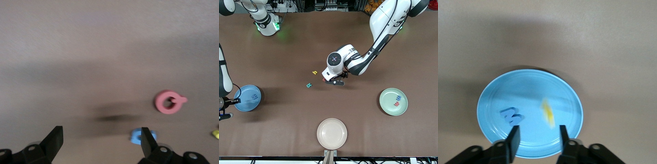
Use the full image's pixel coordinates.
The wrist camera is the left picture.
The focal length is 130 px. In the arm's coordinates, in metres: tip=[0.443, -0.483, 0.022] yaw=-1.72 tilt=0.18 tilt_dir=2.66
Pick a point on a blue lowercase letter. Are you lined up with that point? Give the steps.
Blue lowercase letter: at (137, 135)
Spot straight below the gripper: (104, 120)
Offset right in the image ≈ 0.048 m
Offset up in the image ≈ -0.022 m
Image right, in the arm's axes = (cos(yaw), sin(yaw)) = (cos(-1.72), sin(-1.72)) = (-0.149, -0.989)
Image up, in the arm's axes = (-sin(yaw), cos(yaw)) = (0.989, -0.149)
Move = offset right × image right + offset up × image up = 0.048 × (-0.149, -0.989) + (-0.022) × (0.989, -0.149) = (-0.029, -0.044) m
Target = tip + move = (0.443, -0.483) + (-0.029, -0.044) = (0.414, -0.527) m
Distance to move = √((-0.029)² + (-0.044)²) = 0.053 m
Lined up (within 0.02 m)? 0.053 ≥ 0.02, so no
